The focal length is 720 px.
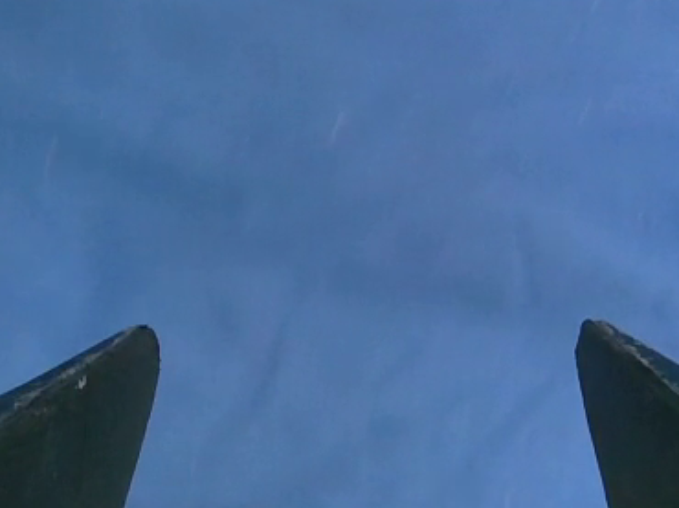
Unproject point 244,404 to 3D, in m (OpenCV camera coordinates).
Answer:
(-0.043, 0.070, 0.345)

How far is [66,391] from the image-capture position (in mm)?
112

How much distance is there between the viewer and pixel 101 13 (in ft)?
0.833

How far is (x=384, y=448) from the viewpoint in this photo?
0.377m

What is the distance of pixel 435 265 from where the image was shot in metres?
0.332

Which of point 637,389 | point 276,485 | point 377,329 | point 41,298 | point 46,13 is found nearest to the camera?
point 637,389

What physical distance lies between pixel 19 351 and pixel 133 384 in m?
0.193

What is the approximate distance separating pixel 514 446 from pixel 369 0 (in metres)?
0.258

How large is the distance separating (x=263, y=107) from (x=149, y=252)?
0.249ft

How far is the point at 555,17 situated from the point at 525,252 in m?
0.111

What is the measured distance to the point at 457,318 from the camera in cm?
34.9

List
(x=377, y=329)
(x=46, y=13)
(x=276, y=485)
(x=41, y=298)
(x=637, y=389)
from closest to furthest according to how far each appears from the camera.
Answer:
1. (x=637, y=389)
2. (x=46, y=13)
3. (x=41, y=298)
4. (x=377, y=329)
5. (x=276, y=485)

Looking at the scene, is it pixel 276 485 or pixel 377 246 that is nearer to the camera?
pixel 377 246

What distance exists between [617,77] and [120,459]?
26.6cm

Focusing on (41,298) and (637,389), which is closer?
(637,389)

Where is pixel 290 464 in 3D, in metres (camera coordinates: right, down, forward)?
(-0.023, 0.105, 0.368)

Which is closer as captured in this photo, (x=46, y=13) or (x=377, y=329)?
(x=46, y=13)

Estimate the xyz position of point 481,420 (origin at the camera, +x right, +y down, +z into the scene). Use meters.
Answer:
(0.077, 0.089, 0.384)

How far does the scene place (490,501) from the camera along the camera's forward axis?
0.415 metres

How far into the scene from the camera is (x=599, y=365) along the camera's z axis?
0.425 feet

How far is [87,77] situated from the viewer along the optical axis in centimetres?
26.3

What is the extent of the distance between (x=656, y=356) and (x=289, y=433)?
0.265 m

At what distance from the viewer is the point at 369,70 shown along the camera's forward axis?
11.14 inches
